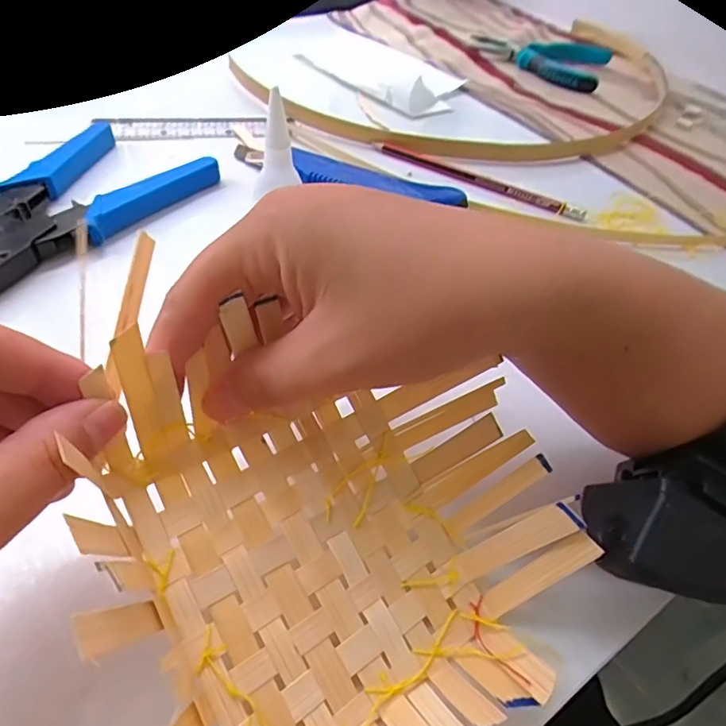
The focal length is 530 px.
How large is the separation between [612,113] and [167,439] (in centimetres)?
48.2

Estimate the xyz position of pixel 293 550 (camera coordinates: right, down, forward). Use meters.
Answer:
(-0.024, 0.065, 0.185)

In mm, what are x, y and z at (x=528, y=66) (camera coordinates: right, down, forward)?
(168, -300, 534)

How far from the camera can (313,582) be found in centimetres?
18.2

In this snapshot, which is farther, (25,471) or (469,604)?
(469,604)

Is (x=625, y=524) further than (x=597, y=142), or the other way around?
(x=597, y=142)

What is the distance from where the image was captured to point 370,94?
469mm

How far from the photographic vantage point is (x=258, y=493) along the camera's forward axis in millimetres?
189

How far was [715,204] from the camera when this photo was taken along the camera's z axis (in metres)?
0.378

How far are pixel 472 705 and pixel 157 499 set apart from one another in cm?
11.9

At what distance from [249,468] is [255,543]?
26 millimetres

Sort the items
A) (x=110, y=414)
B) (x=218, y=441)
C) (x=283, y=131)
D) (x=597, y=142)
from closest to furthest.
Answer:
(x=110, y=414)
(x=218, y=441)
(x=283, y=131)
(x=597, y=142)

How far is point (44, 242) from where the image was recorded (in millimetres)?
293

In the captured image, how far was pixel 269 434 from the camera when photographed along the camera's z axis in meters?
0.199

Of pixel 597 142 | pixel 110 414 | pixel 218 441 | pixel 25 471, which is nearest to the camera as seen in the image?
pixel 25 471

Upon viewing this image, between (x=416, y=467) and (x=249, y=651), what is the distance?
0.087 metres

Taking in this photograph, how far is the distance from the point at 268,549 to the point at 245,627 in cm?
2.5

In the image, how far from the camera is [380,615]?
0.184m

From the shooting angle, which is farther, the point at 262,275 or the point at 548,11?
the point at 548,11

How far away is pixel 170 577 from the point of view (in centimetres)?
16.8

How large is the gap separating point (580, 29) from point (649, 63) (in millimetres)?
133

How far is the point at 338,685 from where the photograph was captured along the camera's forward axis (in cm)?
17.1

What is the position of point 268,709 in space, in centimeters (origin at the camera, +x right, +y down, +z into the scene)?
(-2.9, 10.6, 16.1)
